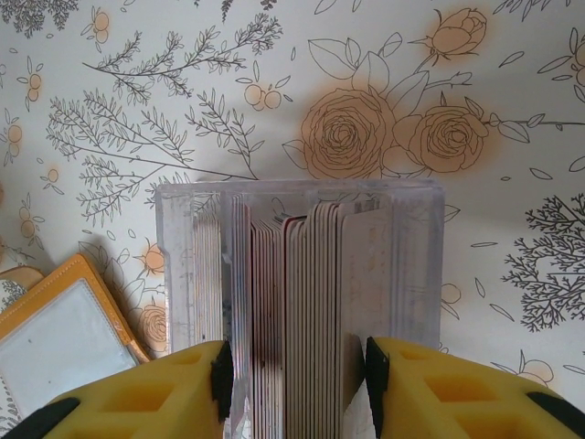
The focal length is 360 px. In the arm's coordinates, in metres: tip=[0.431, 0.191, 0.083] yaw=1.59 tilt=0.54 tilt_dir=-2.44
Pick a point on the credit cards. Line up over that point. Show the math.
Credit cards: pixel (302, 302)
Going straight down, the gripper lands at: (299, 355)
Offset right in the image ≈ 0.001 m
Offset up in the image ≈ 0.014 m
Image right, in the arm's axes = (cos(yaw), sin(yaw)) = (cos(1.59), sin(1.59)) = (-0.019, 1.000)
Image up, in the arm's axes = (-sin(yaw), cos(yaw)) = (-1.000, -0.019)
Move = offset right × image right + offset up × image up = 0.001 × (-0.019, 1.000) + 0.014 × (-1.000, -0.019) = (-0.014, 0.001) m
Goal = tip + move = (0.431, 0.191) + (-0.014, 0.001) = (0.417, 0.192) m
Distance to move = √((-0.014)² + 0.001²) = 0.014 m
Already lined up (within 0.02 m)? 0.014 < 0.02, so yes
